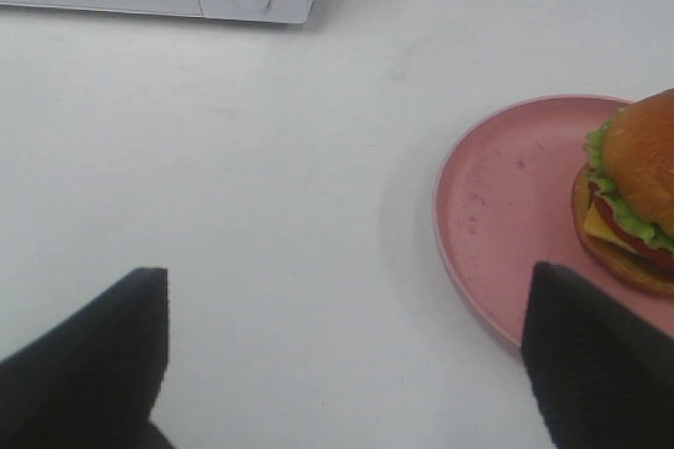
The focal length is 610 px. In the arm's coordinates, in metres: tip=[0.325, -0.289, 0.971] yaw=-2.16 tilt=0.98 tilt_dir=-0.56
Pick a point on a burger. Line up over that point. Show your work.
Burger: pixel (655, 192)
Going straight down, the gripper lands: below the picture
Offset right in the picture: about 0.150 m
Offset up in the picture: about 0.115 m
Picture right, in the arm's axes = (cos(yaw), sin(yaw)) = (cos(-2.16), sin(-2.16)) = (-0.556, -0.831)
Picture up, in the arm's axes = (-sin(yaw), cos(yaw)) = (0.831, -0.556)
Move = offset right * picture right + offset up * picture up = 0.150 * (-0.556, -0.831) + 0.115 * (0.831, -0.556) = (0.012, -0.189) m
Target = tip + move = (0.325, -0.289) + (0.012, -0.189) = (0.337, -0.478) m
Distance to move = sqrt(0.012^2 + (-0.189)^2) = 0.189 m
Lined up already (within 0.02 m)? 0.189 >= 0.02, so no
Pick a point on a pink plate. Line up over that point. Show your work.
Pink plate: pixel (502, 214)
Going straight down, the gripper lands: below the picture
Offset right in the picture: about 0.098 m
Offset up in the picture: about 0.154 m
Picture right, in the arm's axes = (cos(yaw), sin(yaw)) = (cos(-2.16), sin(-2.16)) = (-0.556, -0.831)
Picture up, in the arm's axes = (-sin(yaw), cos(yaw)) = (0.831, -0.556)
Move = offset right * picture right + offset up * picture up = 0.098 * (-0.556, -0.831) + 0.154 * (0.831, -0.556) = (0.073, -0.167) m
Target = tip + move = (0.325, -0.289) + (0.073, -0.167) = (0.398, -0.456) m
Distance to move = sqrt(0.073^2 + (-0.167)^2) = 0.182 m
Lined up already (within 0.02 m)? 0.182 >= 0.02, so no
